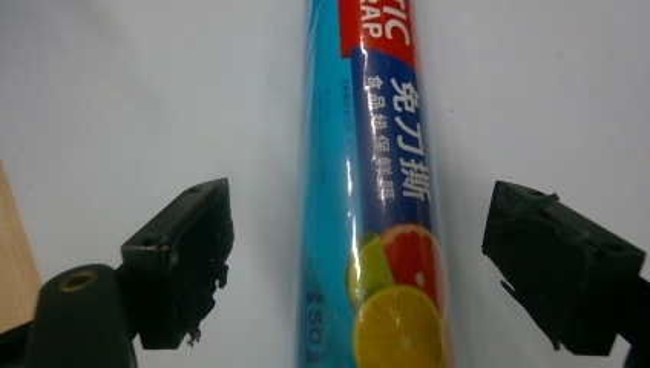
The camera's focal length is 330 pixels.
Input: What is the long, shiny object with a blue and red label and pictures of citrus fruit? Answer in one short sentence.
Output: It is a packaged roll of plastic food wrap.
Input: How far away from the viewer does the roll @ column 374, row 190 sit? Reply in plain English.
Output: I'd say 11.7 cm.
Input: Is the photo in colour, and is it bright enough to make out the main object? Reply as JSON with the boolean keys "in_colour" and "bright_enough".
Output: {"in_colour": true, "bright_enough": true}
Input: What distance is the spot at column 152, row 224 from the camera at? Reply in plain English.
Output: Maybe 7.0 cm.
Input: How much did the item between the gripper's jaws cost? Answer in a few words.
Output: Can't tell from the photo.
